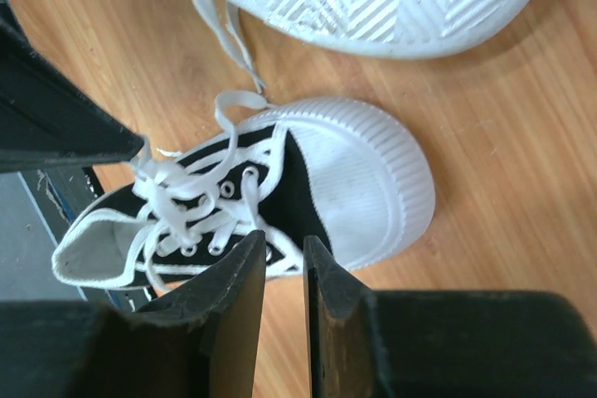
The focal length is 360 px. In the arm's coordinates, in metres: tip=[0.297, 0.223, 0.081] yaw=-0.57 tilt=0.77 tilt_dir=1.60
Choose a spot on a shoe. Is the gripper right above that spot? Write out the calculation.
Shoe: at (314, 170)
Going straight down, the gripper lands at: (315, 219)
Offset right in the image ≈ 0.000 m
Offset up in the image ≈ 0.025 m
Image right, in the arm's axes = (cos(yaw), sin(yaw)) = (cos(-0.57), sin(-0.57)) = (0.842, -0.540)
Image up, in the arm's axes = (-sin(yaw), cos(yaw)) = (0.540, 0.842)
Move = offset right × image right + offset up × image up = 0.000 × (0.842, -0.540) + 0.025 × (0.540, 0.842) = (0.014, 0.021) m
Goal = tip + move = (0.297, 0.223) + (0.014, 0.021) = (0.311, 0.244) m
Length of the move = √(0.014² + 0.021²) = 0.025 m
Lined up (within 0.02 m)? 0.025 ≥ 0.02, so no
